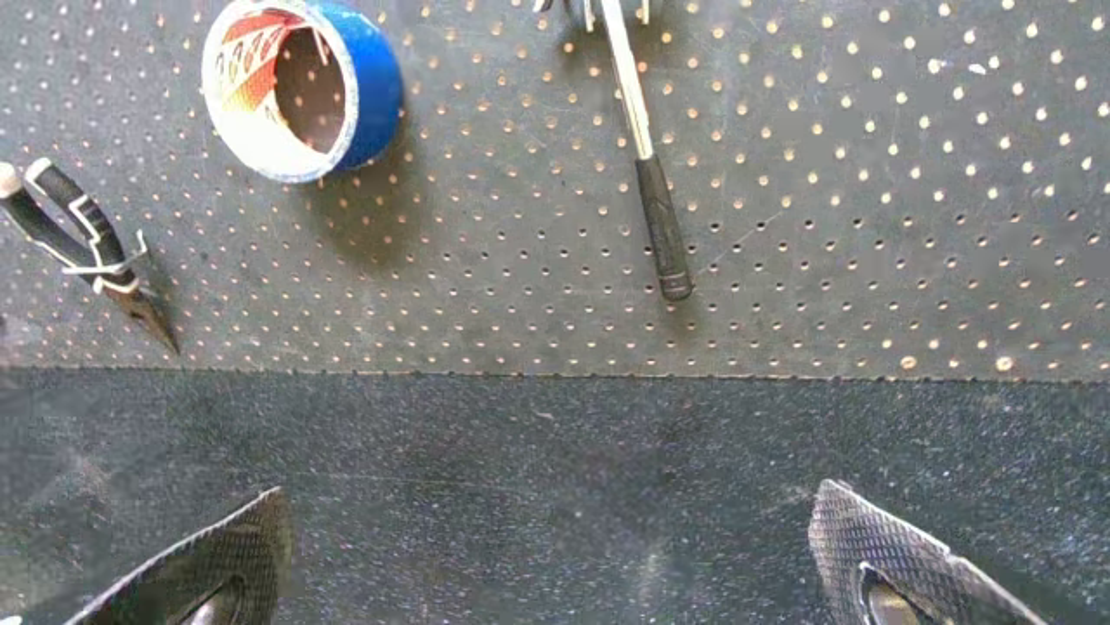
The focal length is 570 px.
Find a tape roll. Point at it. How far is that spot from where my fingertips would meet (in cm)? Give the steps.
Where the fingertips would meet: at (553, 492), depth ≈ 9.9 cm
Tape roll: at (302, 70), depth ≈ 33.1 cm
Ahead = object depth - fingertip depth = 33.1 - 9.9 = 23.2 cm
Right of the fingertips ≈ -14.7 cm
Down from the fingertips ≈ -17.6 cm
Straight-line distance = √(ahead² + right² + down²) = √(23.2² + (-14.7)² + (-17.6)²) = 32.6 cm
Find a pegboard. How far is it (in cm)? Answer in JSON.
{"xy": [880, 131], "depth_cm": 29.0}
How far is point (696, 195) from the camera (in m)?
0.322
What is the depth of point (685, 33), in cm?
28.7
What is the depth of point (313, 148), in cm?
35.2
